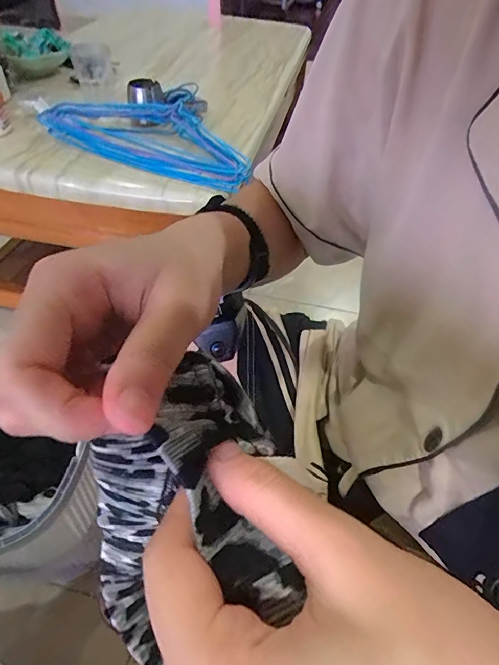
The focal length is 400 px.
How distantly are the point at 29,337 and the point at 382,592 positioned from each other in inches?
4.68

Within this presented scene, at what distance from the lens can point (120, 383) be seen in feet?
0.395

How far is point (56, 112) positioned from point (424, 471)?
84.3 cm

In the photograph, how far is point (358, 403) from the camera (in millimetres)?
331

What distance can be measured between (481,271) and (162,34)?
1.223m

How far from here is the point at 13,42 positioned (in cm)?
85.8

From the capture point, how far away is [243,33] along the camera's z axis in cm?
120.9

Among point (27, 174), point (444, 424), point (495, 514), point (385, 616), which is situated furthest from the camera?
point (27, 174)

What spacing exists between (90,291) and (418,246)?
0.615ft

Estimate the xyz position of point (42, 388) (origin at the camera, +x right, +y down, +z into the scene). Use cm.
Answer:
(-6.0, 1.6, 11.7)

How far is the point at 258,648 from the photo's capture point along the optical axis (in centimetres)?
9.1

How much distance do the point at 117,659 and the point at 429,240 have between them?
2.371 feet

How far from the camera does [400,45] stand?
202 mm

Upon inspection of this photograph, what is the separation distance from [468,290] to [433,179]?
0.063 m

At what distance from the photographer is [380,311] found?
0.287 meters

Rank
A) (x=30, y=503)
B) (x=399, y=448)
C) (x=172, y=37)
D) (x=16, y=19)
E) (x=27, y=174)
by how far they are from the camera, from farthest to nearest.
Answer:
(x=16, y=19), (x=172, y=37), (x=27, y=174), (x=30, y=503), (x=399, y=448)

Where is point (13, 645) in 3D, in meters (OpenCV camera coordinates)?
(-0.371, 0.492, 0.632)

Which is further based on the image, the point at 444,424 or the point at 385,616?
the point at 444,424

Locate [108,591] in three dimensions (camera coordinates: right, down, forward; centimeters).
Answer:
(-9.0, 16.5, 25.7)

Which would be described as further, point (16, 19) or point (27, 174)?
point (16, 19)

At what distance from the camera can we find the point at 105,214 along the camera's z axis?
0.692m

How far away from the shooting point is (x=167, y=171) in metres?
0.684
